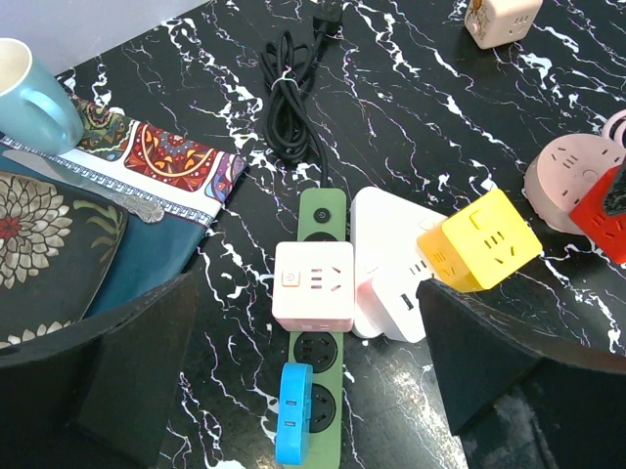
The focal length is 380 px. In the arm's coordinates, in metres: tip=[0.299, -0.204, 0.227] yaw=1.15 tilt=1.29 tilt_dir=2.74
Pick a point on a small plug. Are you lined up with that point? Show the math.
Small plug: pixel (331, 19)
Spot straight below the gripper: (325, 351)
Error right in the picture ≈ 0.009 m
Error up in the picture ≈ 0.405 m
Picture right, in the arm's axes = (cos(yaw), sin(yaw)) = (cos(1.15), sin(1.15)) = (0.408, 0.913)
Picture up, in the arm's axes = (-sin(yaw), cos(yaw)) = (-0.913, 0.408)
Move = error right × picture right + error up × picture up = 0.009 × (0.408, 0.913) + 0.405 × (-0.913, 0.408) = (-0.366, 0.173) m
New position = tip + move = (0.299, -0.204) + (-0.366, 0.173) = (-0.067, -0.031) m
Length of the move = √((-0.366)² + 0.173²) = 0.405 m
Lined up (within 0.02 m)? 0.405 ≥ 0.02, so no
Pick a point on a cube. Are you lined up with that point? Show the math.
Cube: pixel (485, 241)
Spot straight below the gripper: (325, 351)
Error right in the picture ≈ 0.121 m
Error up in the picture ≈ 0.070 m
Picture right, in the arm's axes = (cos(yaw), sin(yaw)) = (cos(1.15), sin(1.15)) = (0.408, 0.913)
Picture up, in the arm's axes = (-sin(yaw), cos(yaw)) = (-0.913, 0.408)
Move = error right × picture right + error up × picture up = 0.121 × (0.408, 0.913) + 0.070 × (-0.913, 0.408) = (-0.015, 0.139) m
New position = tip + move = (0.299, -0.204) + (-0.015, 0.139) = (0.284, -0.065) m
Length of the move = √((-0.015)² + 0.139²) = 0.140 m
Lined up (within 0.02 m)? 0.140 ≥ 0.02, so no
